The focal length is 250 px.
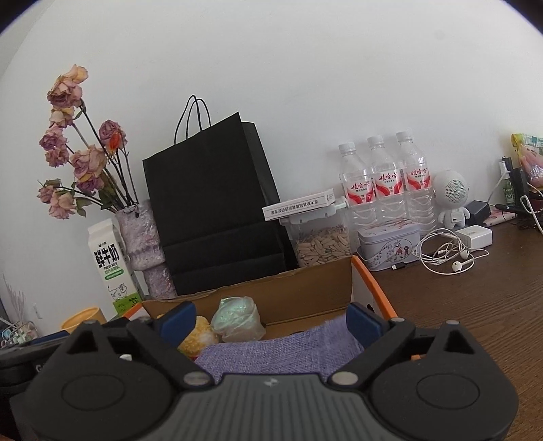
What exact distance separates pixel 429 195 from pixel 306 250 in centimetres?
27.6

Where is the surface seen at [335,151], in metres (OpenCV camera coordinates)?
(0.131, -0.195, 0.491)

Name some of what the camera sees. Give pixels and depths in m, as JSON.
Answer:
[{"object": "purple woven pouch", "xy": [271, 353], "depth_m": 0.201}, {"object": "seed jar", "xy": [321, 237], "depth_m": 0.426}, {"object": "tin", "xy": [389, 245], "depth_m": 0.386}, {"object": "box", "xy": [288, 299], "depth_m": 0.320}]

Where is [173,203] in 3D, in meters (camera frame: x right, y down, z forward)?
(-0.199, -0.085, 0.482)

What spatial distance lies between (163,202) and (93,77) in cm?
60.8

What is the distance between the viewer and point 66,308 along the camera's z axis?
0.867 metres

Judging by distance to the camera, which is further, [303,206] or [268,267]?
[268,267]

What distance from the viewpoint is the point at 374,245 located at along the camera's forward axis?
15.39 inches

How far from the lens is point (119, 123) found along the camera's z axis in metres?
0.570

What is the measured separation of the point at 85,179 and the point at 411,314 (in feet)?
1.980

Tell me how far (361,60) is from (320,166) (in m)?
0.273

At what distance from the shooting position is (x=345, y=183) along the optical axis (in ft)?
1.526

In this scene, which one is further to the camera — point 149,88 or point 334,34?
point 149,88

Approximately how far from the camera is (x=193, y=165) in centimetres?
45.5

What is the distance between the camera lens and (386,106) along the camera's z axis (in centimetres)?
43.8

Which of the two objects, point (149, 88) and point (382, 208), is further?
point (149, 88)

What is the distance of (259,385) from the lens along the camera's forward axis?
0.054 m

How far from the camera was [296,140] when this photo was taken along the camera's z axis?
0.501 metres
